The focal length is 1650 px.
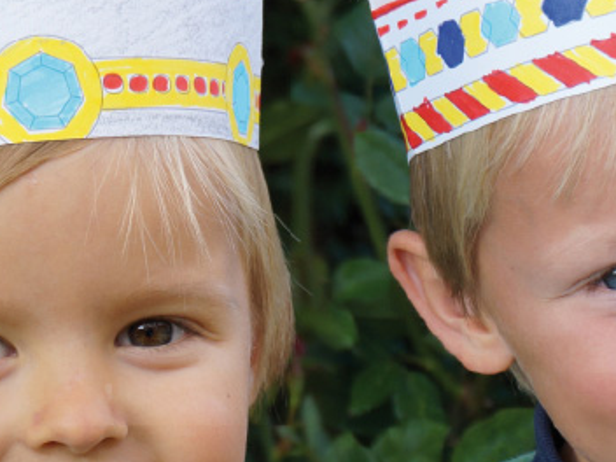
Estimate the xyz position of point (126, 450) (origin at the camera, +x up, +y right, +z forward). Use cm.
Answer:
(-22, -18, 167)

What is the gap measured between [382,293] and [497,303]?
0.60m

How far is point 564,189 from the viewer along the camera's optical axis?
5.76 feet

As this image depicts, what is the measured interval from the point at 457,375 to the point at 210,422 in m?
1.01

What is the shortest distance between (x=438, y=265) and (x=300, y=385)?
0.52 metres

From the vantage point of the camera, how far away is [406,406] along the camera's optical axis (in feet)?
8.13

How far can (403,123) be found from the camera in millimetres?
1998

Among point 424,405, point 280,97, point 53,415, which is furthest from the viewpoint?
point 280,97

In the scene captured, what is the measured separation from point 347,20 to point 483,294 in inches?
30.0

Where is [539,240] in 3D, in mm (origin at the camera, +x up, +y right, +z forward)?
(-11, 253, 1792)

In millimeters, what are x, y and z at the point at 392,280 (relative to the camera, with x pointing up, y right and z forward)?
(-75, 128, 2472)

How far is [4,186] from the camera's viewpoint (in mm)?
1616

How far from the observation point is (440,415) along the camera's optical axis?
2.50 meters

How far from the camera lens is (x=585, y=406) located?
1794 mm

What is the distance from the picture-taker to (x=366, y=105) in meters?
2.57

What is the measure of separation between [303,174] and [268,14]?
1.56ft

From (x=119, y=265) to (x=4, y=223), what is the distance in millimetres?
121

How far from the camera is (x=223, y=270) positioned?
175 centimetres

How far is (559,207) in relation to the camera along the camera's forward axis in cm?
177

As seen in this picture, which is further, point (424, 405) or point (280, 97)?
point (280, 97)

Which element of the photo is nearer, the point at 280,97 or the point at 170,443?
the point at 170,443

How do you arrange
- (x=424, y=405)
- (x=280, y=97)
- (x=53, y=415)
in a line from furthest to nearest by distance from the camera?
(x=280, y=97) → (x=424, y=405) → (x=53, y=415)
